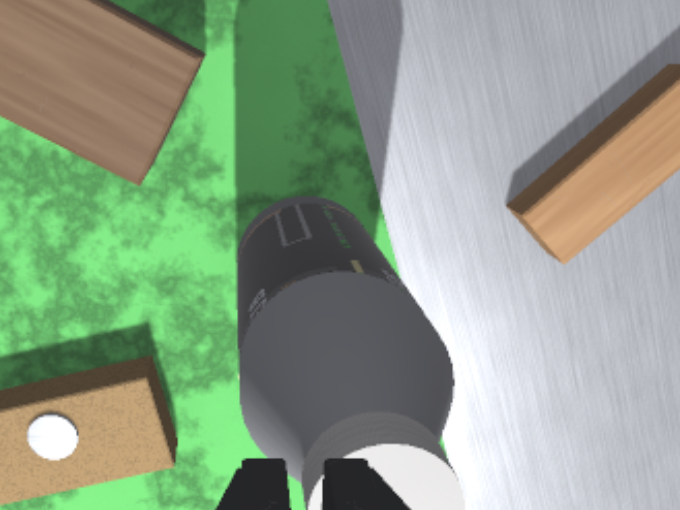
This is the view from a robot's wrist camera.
distance camera the box seen at (100, 413)
Answer in cm.
29.0 centimetres.
Find the depth of pixel (416, 494). Answer in cm.
14.5 centimetres.
Distance of the box seen at (100, 413) relative to the coin seen at (52, 436) (cm)?
2.1 centimetres.
Tell me which of the block seen at (73, 67) and the bottle seen at (342, 362) is more distant from the lens.
The block.
Quick one: depth of the coin seen at (52, 436) (cm)?
28.7 centimetres.
Could you check if pixel (1, 232) is closer to the camera than 10 centimetres? Reply YES or NO.
NO.
Which is nearest the camera out of pixel (381, 242) and pixel (399, 484)?
Pixel (399, 484).
How far away does pixel (484, 467) sit from the point where this was shot (cm)?
34.7 centimetres.
